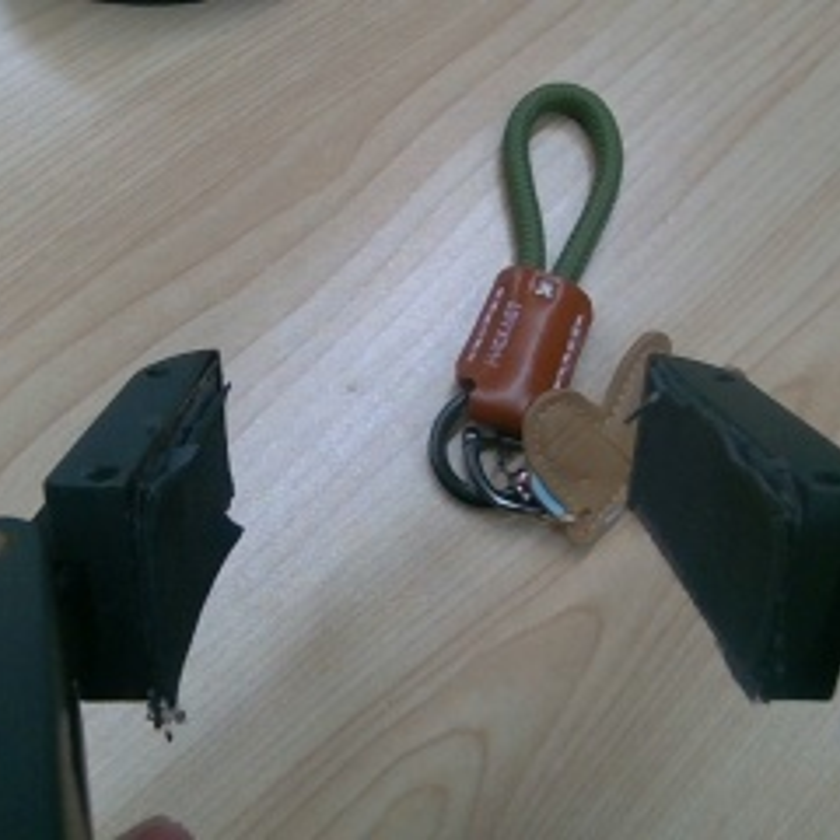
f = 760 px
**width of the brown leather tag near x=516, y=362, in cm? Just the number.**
2.5

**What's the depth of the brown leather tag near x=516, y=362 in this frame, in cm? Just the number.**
17.4

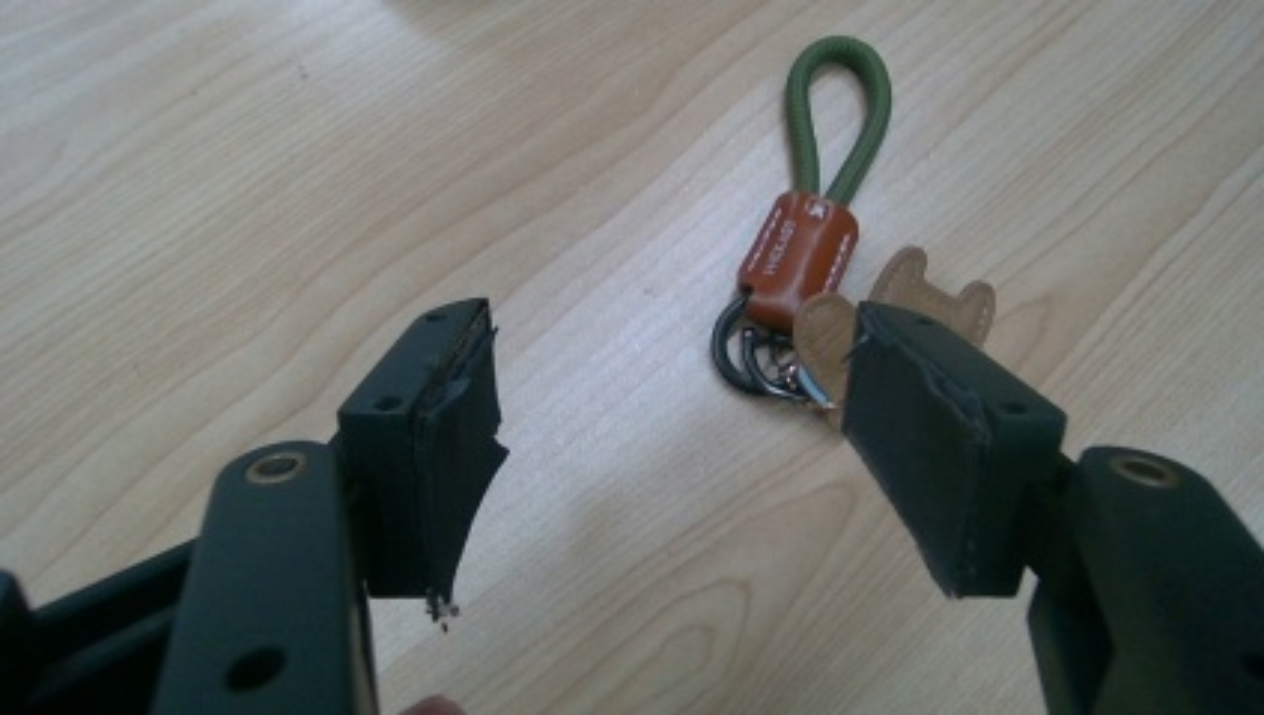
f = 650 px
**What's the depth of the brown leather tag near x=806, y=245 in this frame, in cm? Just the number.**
17.4

